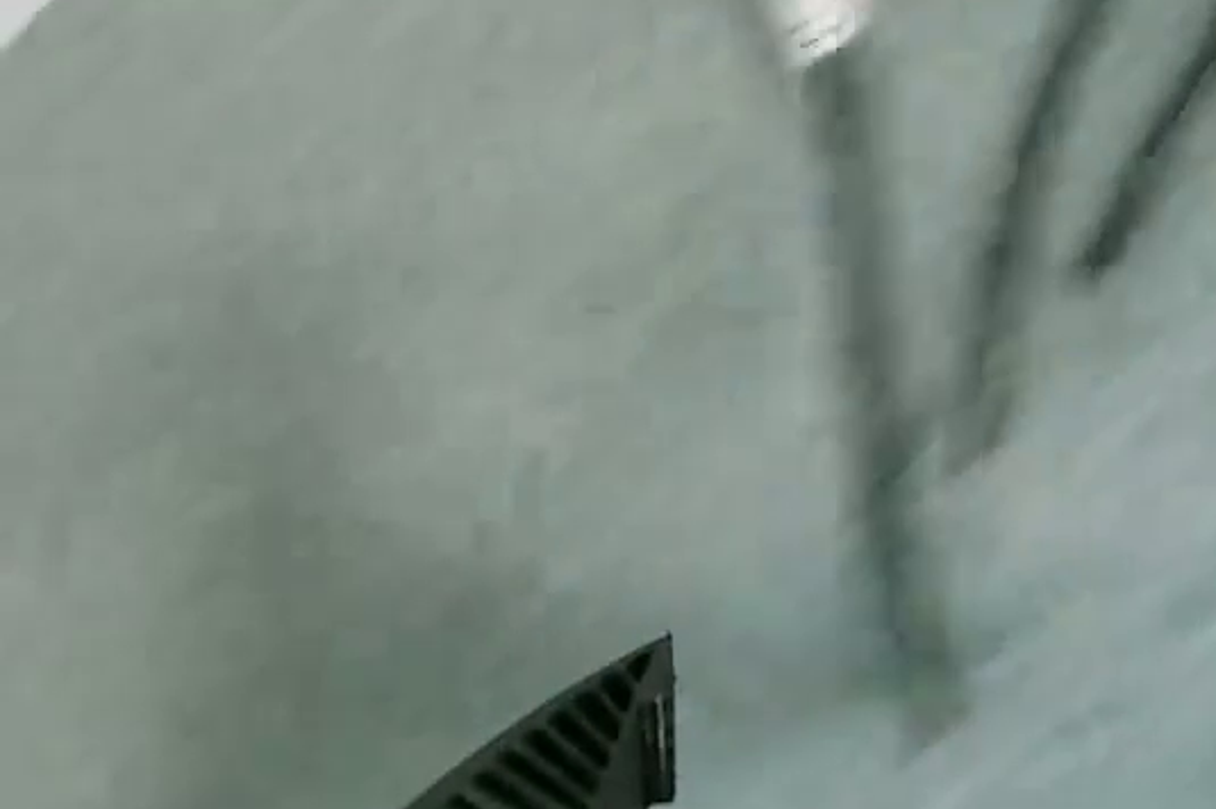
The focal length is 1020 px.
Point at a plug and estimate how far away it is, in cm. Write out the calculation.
Position in the image: (808, 12)
Opposite edges: (773, 22), (867, 22)
Apparent span = 867 − 773 = 94 px
Actual span ≈ 1.8 cm
Depth = focal length × actual span / apparent span = 1020 × 1.8 / 94 = 19.5 cm
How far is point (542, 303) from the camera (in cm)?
21.8
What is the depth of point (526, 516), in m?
0.220
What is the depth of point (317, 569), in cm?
23.8
